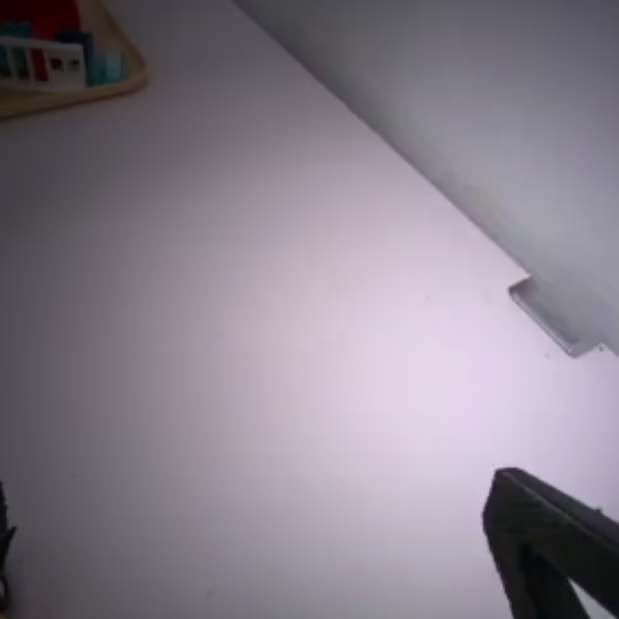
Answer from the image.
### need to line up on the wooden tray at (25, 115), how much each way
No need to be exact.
Left 194 millimeters, up 39 millimeters

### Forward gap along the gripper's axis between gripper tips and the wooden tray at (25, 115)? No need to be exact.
Approx. 399 millimeters

